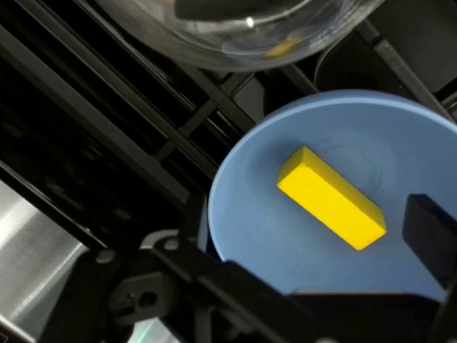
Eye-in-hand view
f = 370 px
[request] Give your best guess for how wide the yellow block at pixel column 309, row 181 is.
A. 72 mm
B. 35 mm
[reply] B. 35 mm
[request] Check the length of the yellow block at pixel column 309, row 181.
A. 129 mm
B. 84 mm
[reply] B. 84 mm
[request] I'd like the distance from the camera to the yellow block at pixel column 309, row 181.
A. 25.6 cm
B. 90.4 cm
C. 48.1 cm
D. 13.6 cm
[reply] A. 25.6 cm
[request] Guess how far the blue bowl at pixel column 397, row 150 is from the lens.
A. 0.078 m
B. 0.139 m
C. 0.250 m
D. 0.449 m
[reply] C. 0.250 m
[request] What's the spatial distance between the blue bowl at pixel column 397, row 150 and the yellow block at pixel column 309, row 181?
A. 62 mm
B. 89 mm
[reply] A. 62 mm
